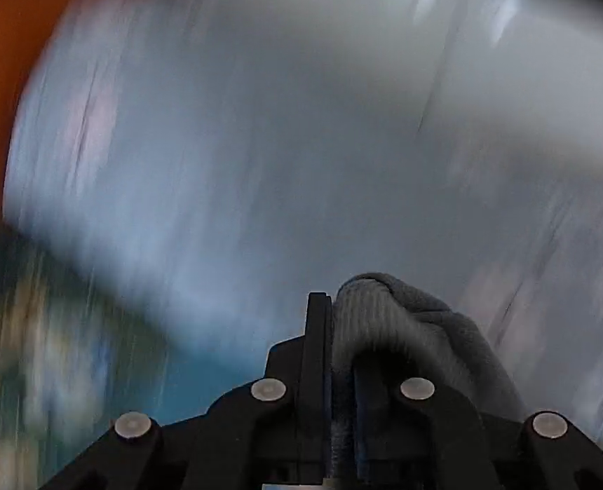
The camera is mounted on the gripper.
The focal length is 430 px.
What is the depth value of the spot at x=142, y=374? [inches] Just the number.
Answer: 27.2
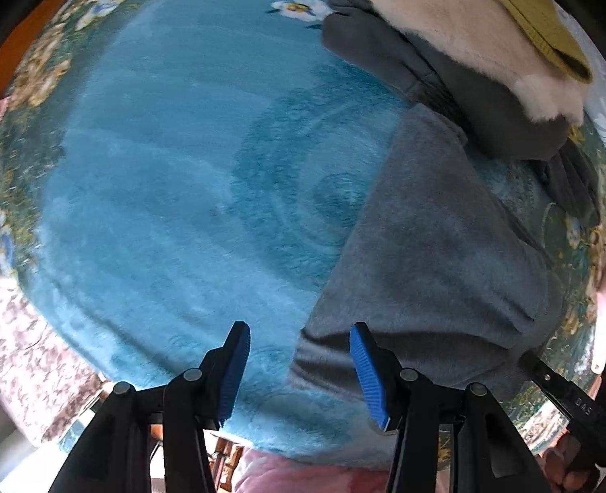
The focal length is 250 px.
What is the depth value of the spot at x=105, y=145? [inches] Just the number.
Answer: 7.3
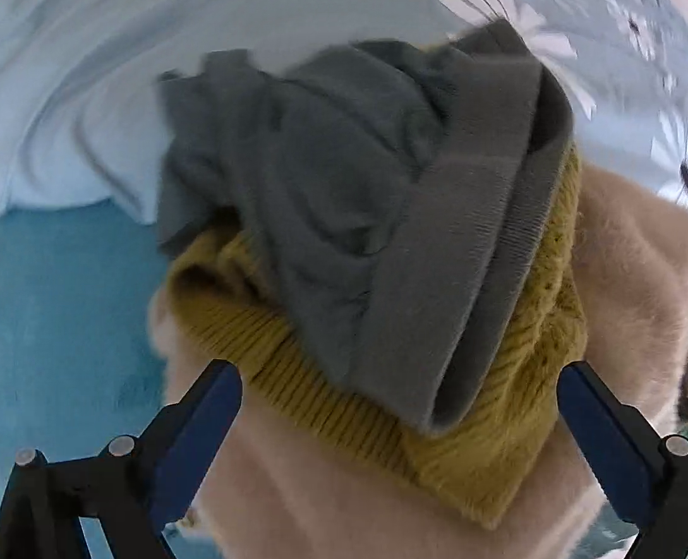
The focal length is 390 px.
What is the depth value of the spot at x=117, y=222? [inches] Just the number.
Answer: 11.3
